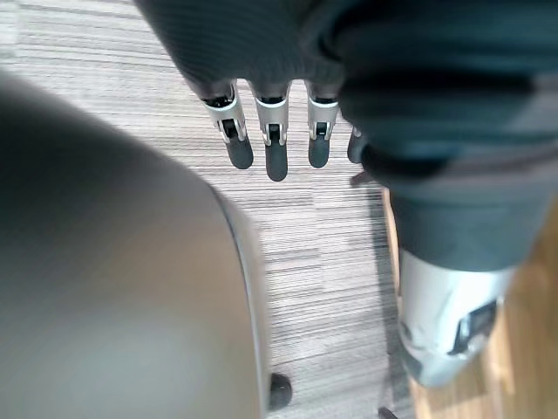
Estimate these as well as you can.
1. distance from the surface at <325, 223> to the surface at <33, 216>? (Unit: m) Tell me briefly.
That's roughly 0.552 m.
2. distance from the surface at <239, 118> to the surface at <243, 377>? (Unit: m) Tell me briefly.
That's roughly 0.127 m.
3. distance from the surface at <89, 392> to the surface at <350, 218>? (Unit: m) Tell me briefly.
That's roughly 0.591 m.
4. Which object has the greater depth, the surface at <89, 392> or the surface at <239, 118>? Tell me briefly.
the surface at <239, 118>
